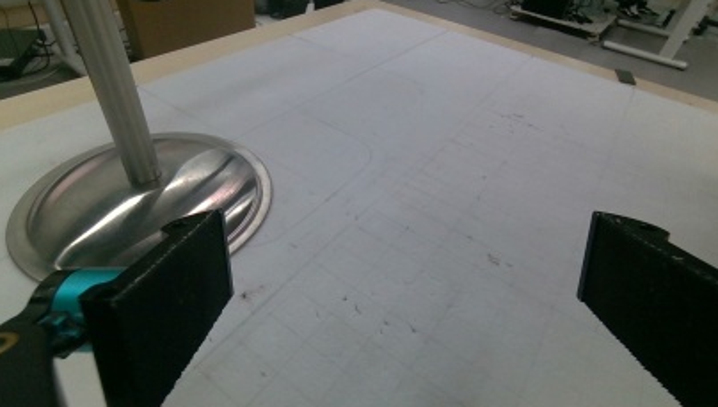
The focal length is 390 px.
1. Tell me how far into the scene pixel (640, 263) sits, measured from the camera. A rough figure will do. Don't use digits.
seventy-two millimetres
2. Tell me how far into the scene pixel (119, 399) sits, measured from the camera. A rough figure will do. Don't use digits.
sixty-two millimetres
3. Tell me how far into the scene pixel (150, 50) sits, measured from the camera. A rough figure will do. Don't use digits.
one thousand five hundred seventy-nine millimetres
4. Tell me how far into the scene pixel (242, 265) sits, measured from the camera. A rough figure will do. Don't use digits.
two hundred fifteen millimetres
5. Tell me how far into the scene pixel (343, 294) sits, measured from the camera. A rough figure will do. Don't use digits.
two hundred seven millimetres
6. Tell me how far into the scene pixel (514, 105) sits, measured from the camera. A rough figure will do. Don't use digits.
three hundred ninety-five millimetres
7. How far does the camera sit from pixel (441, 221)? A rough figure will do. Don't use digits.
two hundred fifty-seven millimetres
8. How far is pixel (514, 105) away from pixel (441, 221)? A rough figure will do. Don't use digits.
two hundred seven millimetres
